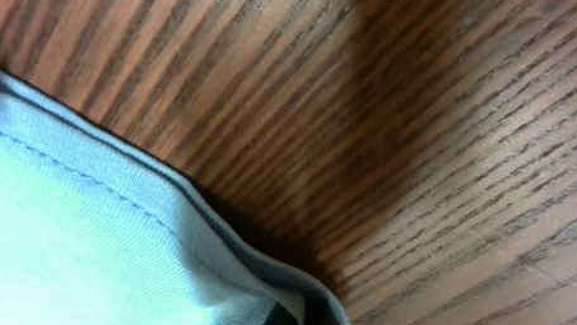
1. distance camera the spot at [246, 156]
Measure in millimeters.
80 mm
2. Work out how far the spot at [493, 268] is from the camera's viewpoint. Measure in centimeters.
8.6 cm
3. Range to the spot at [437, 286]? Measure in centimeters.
9.1 cm
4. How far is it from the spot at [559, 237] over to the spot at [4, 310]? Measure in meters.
0.141 m
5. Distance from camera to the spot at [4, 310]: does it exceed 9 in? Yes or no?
no
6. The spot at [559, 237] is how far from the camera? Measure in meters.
0.079 m
